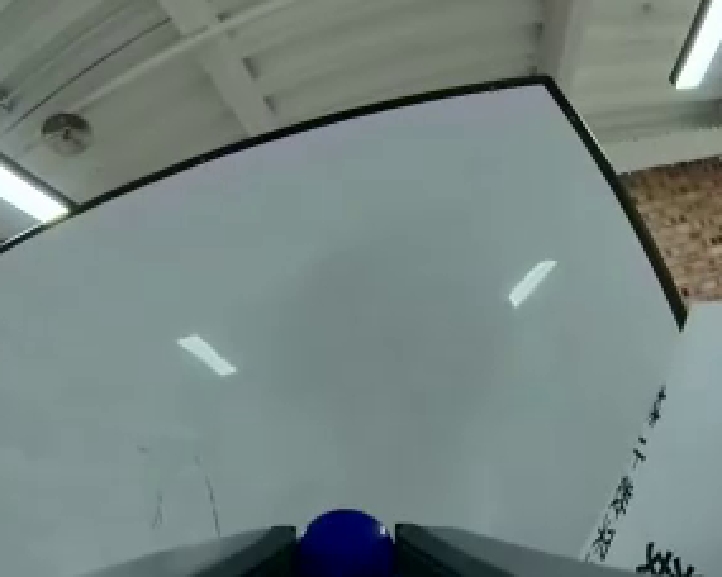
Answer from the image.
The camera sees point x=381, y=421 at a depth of 14.2 inches.
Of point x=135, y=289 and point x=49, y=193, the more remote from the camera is point x=49, y=193.
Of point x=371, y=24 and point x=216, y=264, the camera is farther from point x=371, y=24.
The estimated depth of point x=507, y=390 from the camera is 14.1 inches.
